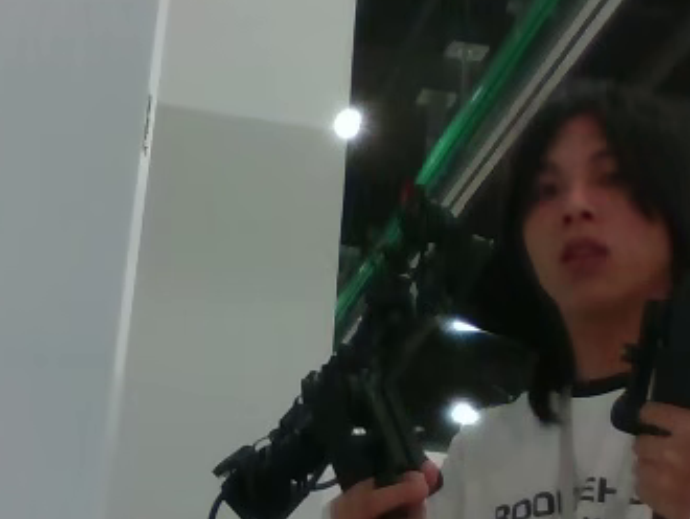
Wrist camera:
greater camera distance (the person near (586, 492), pixel (90, 469)) ... person near (586, 492)
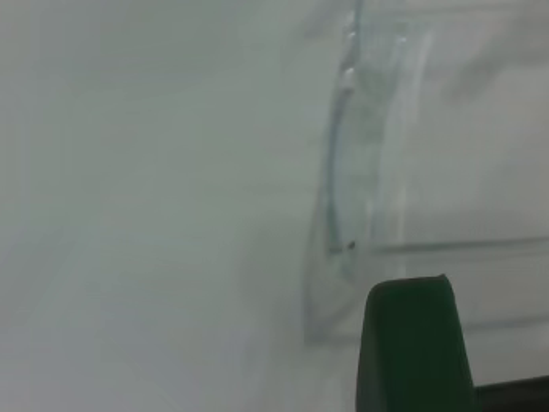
greater camera distance (pixel (492, 193), pixel (42, 64)) ... pixel (42, 64)
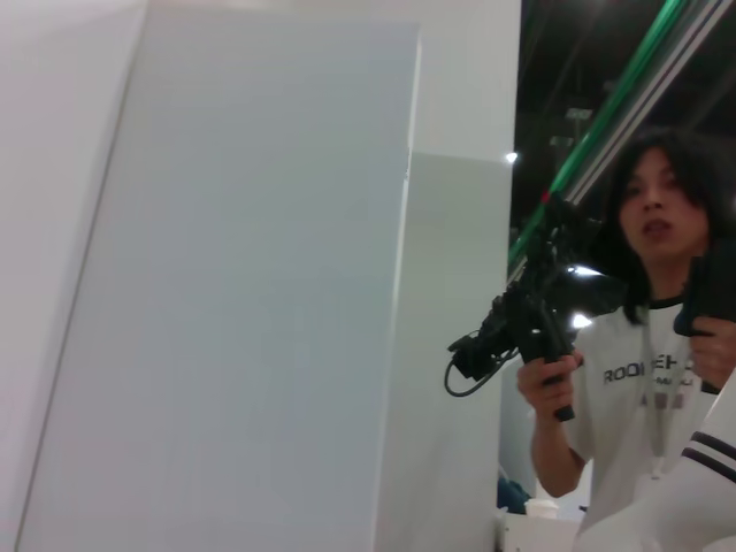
greater camera distance (the person near (650, 346), pixel (214, 358)) ... person near (650, 346)
